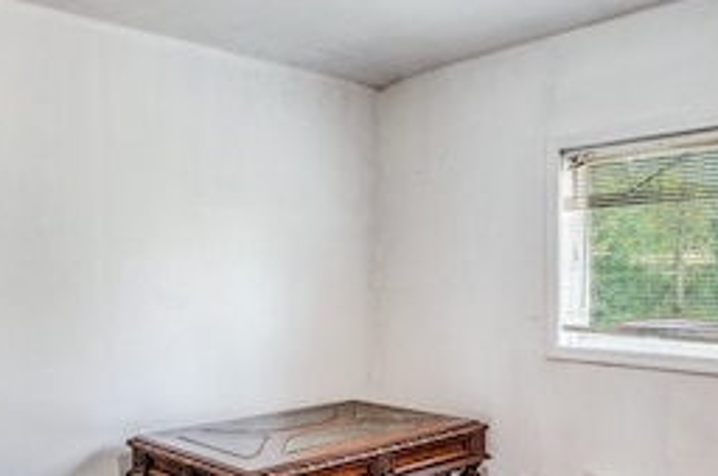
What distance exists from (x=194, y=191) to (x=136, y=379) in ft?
2.94

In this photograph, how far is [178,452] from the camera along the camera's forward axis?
2.72 m

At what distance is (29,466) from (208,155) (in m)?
1.57

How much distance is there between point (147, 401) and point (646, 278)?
2201mm

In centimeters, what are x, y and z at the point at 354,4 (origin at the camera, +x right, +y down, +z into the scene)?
(-4, -93, 302)

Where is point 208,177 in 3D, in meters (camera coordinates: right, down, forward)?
(-0.73, -0.28, 3.48)

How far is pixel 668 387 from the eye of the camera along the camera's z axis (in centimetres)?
316

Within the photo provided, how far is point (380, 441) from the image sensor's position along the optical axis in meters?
2.98

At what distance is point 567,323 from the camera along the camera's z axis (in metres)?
3.52

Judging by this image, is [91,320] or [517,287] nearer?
[91,320]

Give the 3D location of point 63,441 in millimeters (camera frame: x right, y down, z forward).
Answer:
(-1211, 826, 2892)

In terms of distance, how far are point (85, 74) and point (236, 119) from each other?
0.81 m

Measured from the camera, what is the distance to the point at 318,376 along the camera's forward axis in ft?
13.0

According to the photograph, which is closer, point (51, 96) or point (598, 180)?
point (51, 96)

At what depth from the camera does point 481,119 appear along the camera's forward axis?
3.81m

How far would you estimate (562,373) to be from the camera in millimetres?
3467

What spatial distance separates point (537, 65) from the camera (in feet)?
11.8

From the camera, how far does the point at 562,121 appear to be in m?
3.52

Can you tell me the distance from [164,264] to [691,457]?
2.26 meters

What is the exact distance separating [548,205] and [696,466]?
47.5 inches
